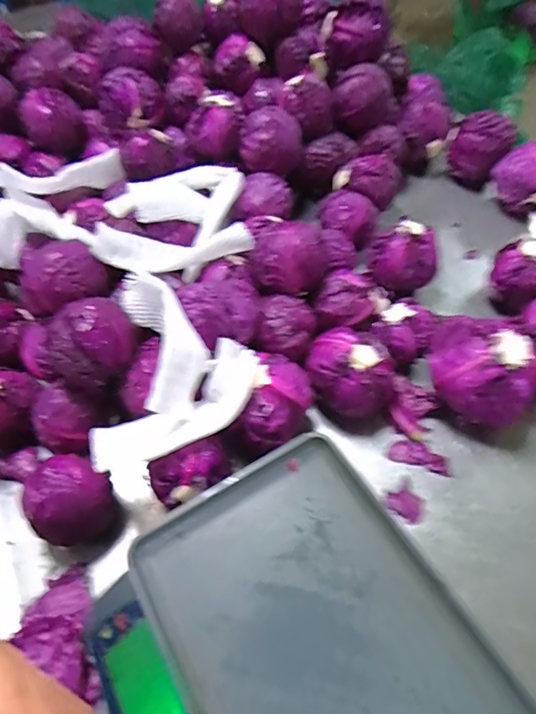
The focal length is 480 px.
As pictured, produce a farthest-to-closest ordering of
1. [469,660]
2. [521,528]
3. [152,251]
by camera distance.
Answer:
[152,251]
[521,528]
[469,660]

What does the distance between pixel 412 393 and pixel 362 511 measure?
0.823 ft

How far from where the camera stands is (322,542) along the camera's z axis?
467 millimetres

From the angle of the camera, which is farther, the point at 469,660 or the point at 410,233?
the point at 410,233

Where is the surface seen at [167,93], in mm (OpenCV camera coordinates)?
(-180, -469, 856)

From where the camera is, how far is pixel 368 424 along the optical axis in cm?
68.2

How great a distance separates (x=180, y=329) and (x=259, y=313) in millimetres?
120

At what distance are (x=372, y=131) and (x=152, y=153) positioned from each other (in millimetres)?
395

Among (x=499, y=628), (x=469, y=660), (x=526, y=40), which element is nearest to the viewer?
(x=469, y=660)

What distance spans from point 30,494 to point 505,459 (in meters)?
0.583

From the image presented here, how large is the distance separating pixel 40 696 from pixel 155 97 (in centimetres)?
88.2

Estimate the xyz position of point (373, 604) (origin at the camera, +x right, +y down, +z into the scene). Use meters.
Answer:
(0.093, 0.221, 0.428)

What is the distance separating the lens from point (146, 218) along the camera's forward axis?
752mm

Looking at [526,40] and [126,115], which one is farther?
[526,40]

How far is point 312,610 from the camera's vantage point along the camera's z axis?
1.418 ft

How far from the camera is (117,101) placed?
857 mm

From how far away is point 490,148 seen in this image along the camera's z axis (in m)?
0.866

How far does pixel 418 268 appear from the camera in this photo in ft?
2.416

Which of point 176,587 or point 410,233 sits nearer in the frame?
point 176,587

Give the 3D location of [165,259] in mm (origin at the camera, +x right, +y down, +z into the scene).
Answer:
(-150, -142, 697)

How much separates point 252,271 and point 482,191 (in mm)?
534

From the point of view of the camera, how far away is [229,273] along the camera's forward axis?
0.685 m

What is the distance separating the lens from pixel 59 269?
0.605 metres
